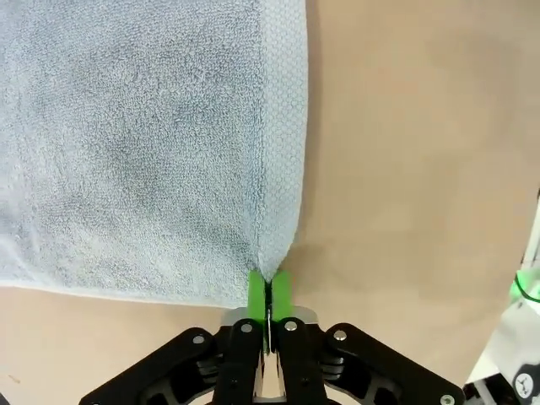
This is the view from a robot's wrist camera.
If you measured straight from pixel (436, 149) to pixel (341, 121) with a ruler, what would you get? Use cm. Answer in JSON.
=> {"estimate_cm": 5.2}
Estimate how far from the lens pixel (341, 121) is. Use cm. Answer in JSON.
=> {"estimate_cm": 13.3}
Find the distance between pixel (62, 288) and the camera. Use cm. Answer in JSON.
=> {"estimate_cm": 17.3}
